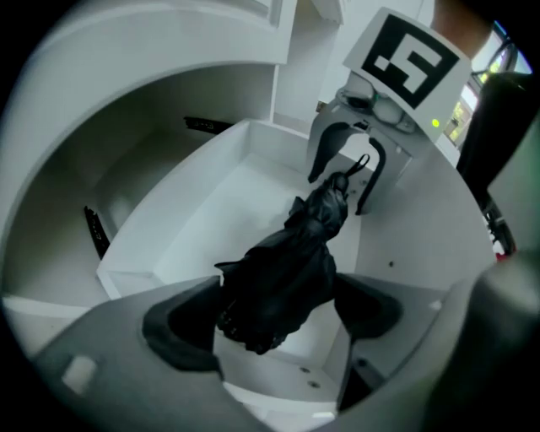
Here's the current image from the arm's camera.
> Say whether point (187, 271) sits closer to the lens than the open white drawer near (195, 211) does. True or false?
true
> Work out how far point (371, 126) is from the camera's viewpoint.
9.2 centimetres
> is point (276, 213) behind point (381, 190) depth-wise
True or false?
true
